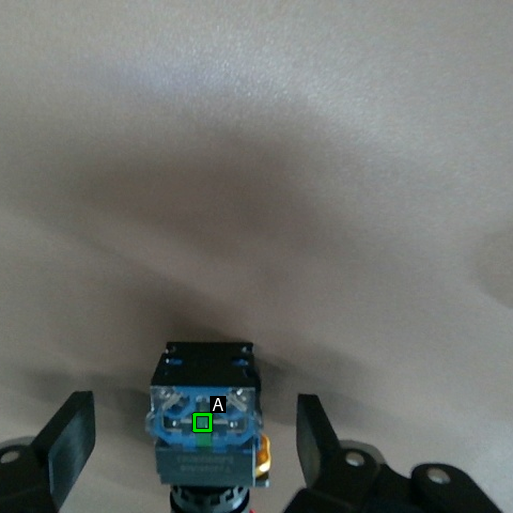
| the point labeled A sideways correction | right 3 millimeters |
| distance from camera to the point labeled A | 130 millimeters |
